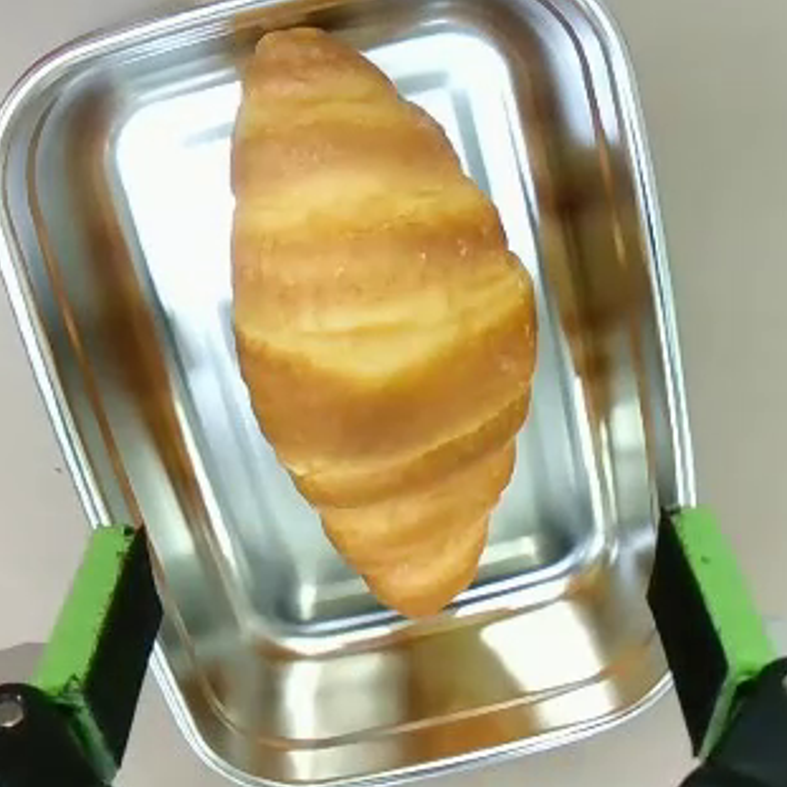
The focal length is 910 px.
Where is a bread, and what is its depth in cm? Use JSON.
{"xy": [378, 345], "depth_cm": 18.1}
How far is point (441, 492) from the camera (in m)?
0.20
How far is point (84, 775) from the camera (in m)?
0.09
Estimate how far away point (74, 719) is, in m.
0.10
